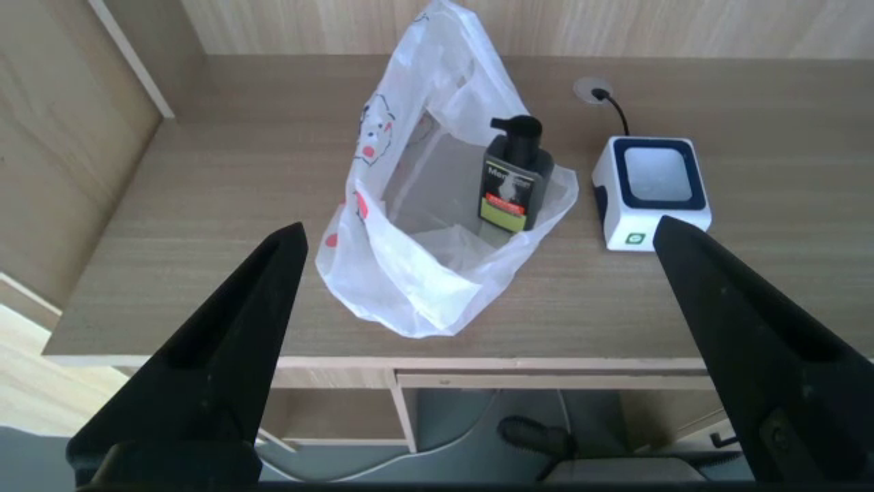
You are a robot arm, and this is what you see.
Tell me the distance between the dark pump bottle located at 516,163 and the bag located at 417,264. Report lengths in inches.
Answer:
5.4 in
Looking at the dark pump bottle, how wide is it? Report lengths in inches.
Answer:
2.4 in
What is the distance between the camera and the bag? Report lengths in inches.
Answer:
14.6 in
what depth is the dark pump bottle at
Report lengths in inches.
Answer:
16.4 in
